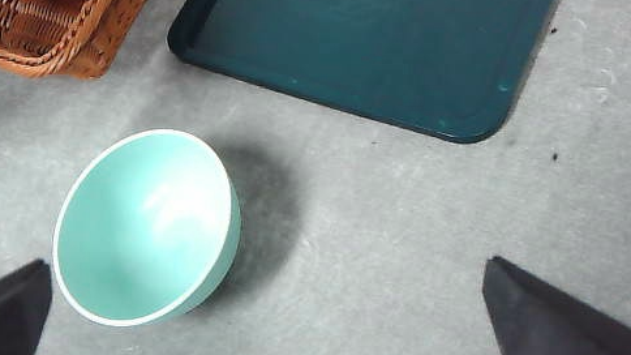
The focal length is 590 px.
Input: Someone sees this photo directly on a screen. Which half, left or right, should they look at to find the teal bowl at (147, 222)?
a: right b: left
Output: b
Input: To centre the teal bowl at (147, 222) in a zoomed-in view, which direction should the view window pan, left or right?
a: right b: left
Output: b
